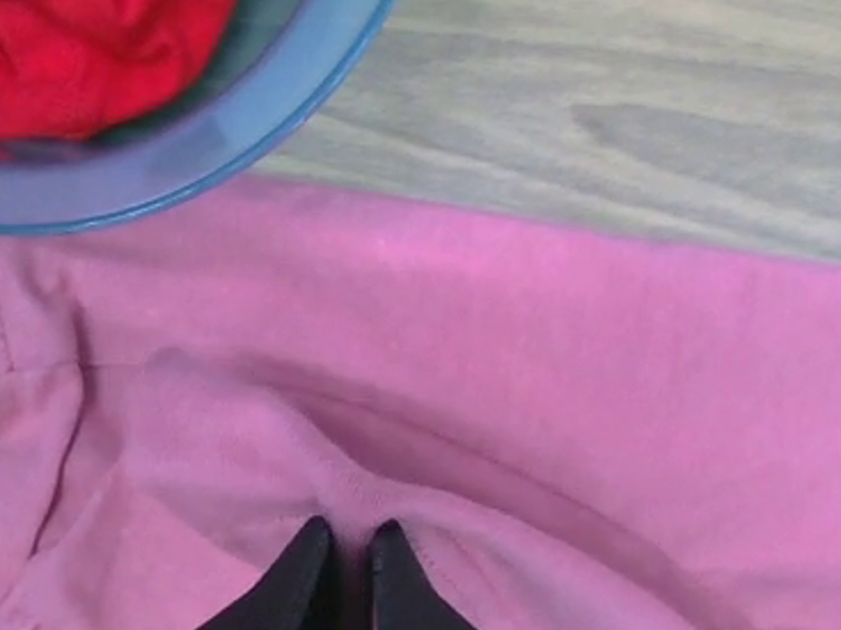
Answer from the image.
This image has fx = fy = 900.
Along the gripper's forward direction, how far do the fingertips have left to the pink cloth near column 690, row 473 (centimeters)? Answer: Around 5.5 centimeters
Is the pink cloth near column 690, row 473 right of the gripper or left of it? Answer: Right
